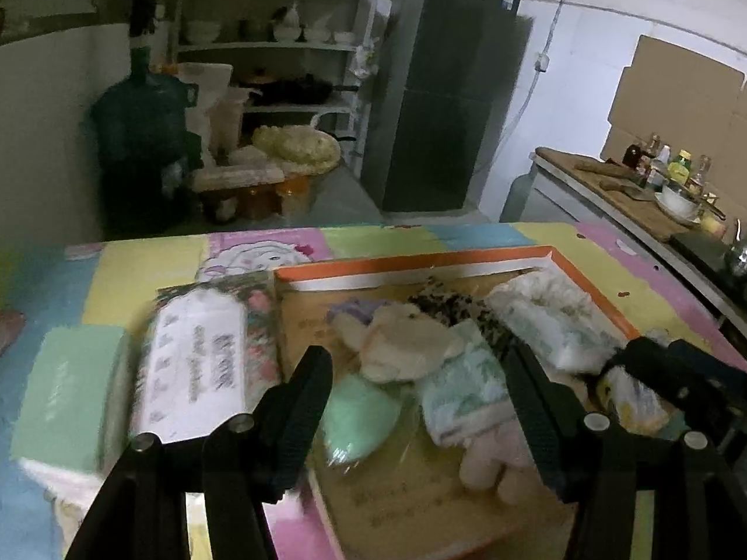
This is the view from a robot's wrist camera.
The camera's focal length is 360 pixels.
how wide would u say the plush toy located at x=407, y=339 is
Roughly is fine.
Answer: 7 centimeters
Pick the farther one: the shelves located at x=286, y=44 or the plush toy located at x=407, y=339.
Answer: The shelves lies farther out.
The shelves located at x=286, y=44 to the plush toy located at x=407, y=339, how far? Roughly is fine.
Answer: About 179 centimeters, straight-line.
